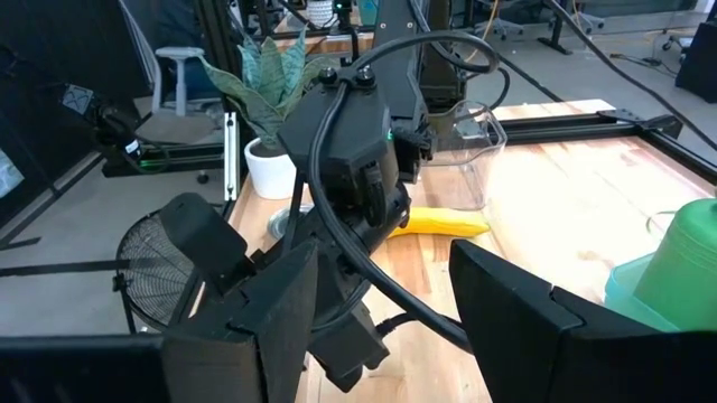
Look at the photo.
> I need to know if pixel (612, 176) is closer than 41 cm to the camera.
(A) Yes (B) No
(B)
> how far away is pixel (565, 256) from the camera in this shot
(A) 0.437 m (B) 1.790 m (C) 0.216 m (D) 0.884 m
(A)
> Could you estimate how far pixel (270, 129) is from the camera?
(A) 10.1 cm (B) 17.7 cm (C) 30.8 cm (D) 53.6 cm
(D)
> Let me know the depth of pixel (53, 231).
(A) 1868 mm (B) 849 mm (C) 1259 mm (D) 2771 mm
(A)
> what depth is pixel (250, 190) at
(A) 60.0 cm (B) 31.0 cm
(A)
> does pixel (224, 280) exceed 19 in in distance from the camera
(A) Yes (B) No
(B)
